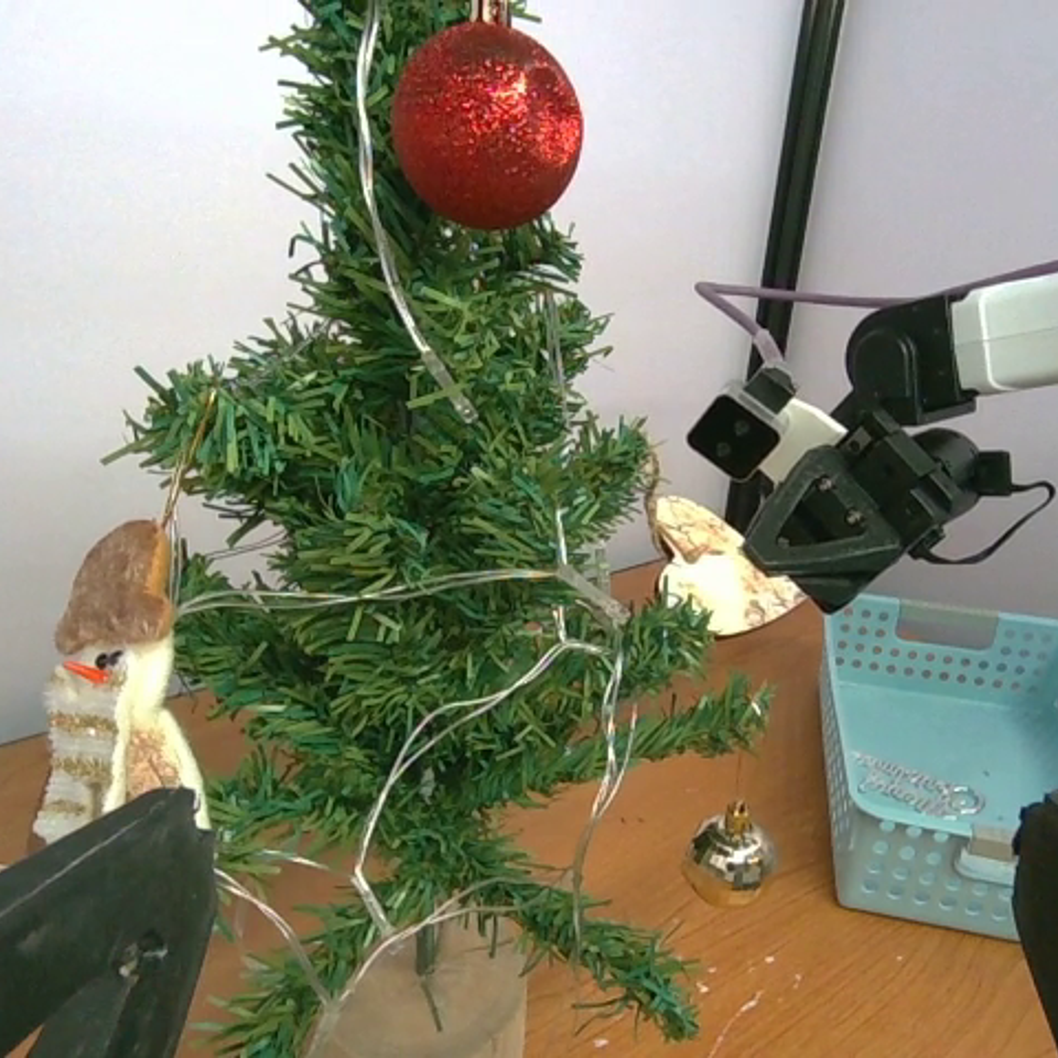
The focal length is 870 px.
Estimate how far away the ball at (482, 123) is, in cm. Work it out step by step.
Physical size: about 4.8 cm
Endpoints: (414, 55), (559, 200)
Apparent size = sqrt((559 - 414)^2 + (200 - 55)^2) = 205 px
Depth = focal length * physical size / apparent size = 870 * 4.8 / 205 = 20.4 cm
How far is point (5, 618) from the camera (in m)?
0.59
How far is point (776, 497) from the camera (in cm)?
41.4
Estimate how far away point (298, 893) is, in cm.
48.9
